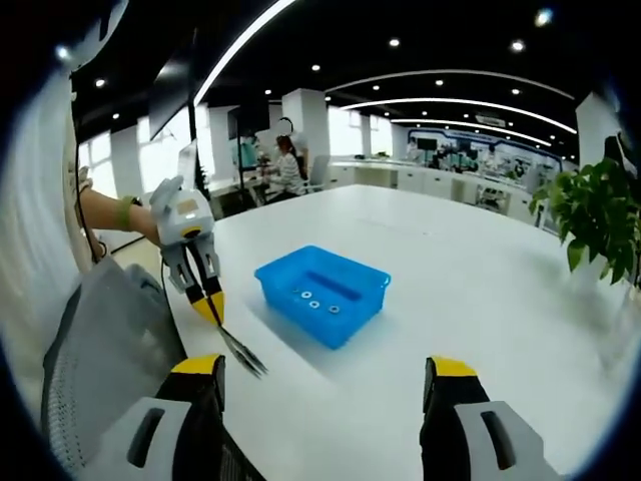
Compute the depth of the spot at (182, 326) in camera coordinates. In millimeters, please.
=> 269 mm.
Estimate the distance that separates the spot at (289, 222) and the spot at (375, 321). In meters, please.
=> 0.474 m.
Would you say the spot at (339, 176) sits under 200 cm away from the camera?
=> No.
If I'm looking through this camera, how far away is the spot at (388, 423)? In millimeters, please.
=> 148 mm.
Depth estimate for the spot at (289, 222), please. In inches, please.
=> 26.3 in.
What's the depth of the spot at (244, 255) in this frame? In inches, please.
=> 18.8 in.
